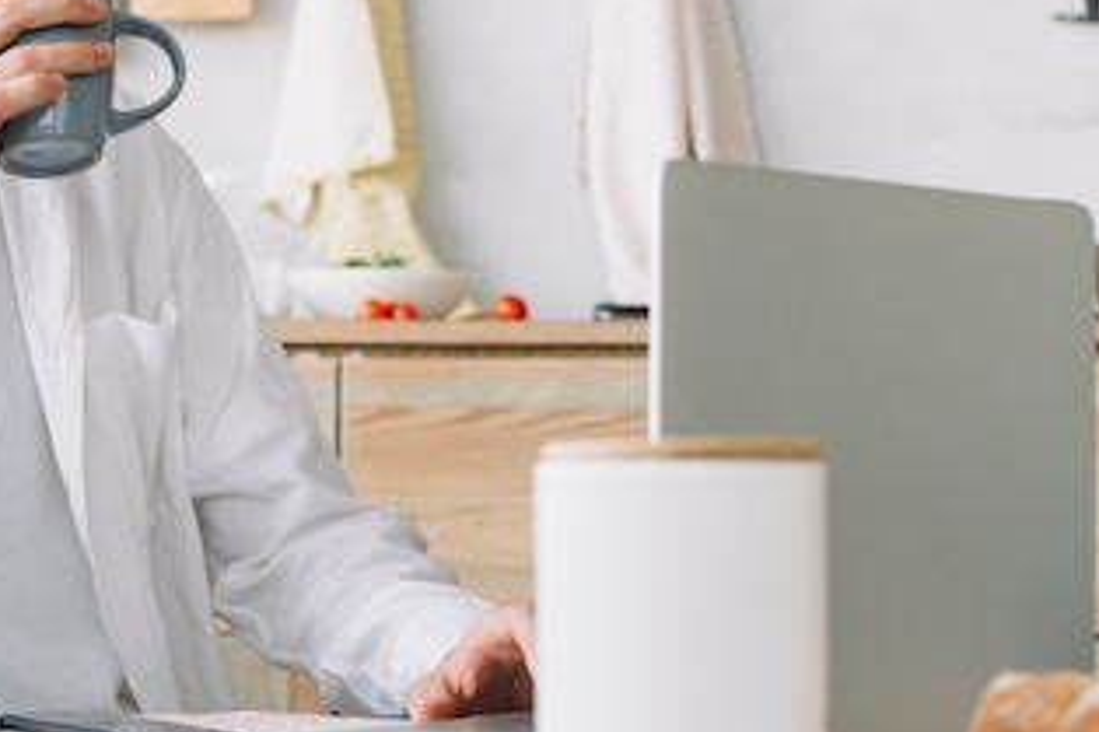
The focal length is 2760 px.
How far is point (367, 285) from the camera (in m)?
3.06
